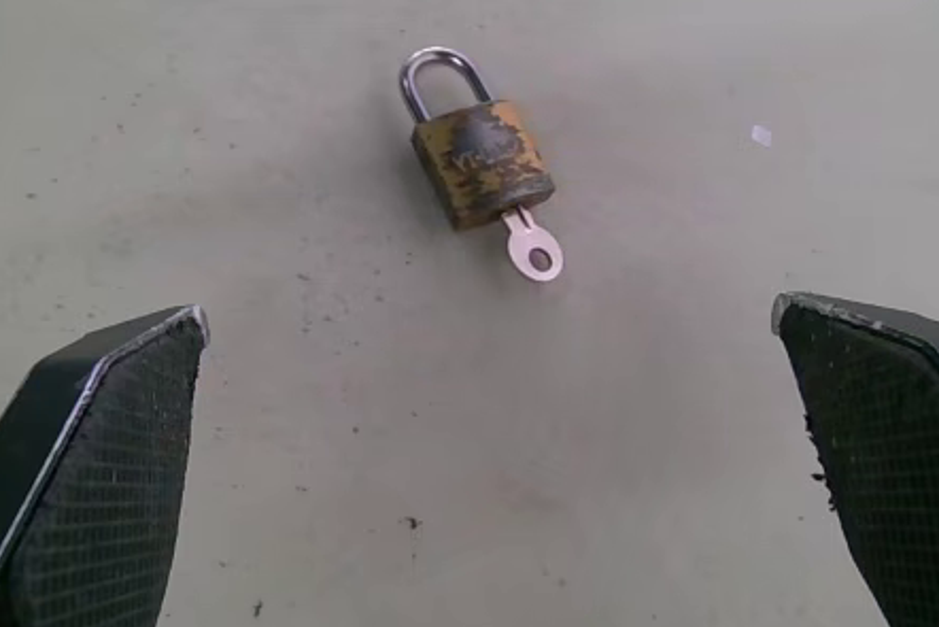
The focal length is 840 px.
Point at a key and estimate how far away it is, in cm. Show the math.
Pixel: (534, 247)
Edges: (530, 212), (539, 282)
Size in pixels = √((539 − 530)² + (282 − 212)²) = 71 px
Real size ≈ 1.5 cm
Depth = focal length × real size ÷ size in pixels = 840 × 1.5 ÷ 71 = 17.7 cm
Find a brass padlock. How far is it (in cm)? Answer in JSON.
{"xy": [481, 162], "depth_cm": 17.4}
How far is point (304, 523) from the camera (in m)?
0.144
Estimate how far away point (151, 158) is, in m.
0.170
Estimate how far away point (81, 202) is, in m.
0.164
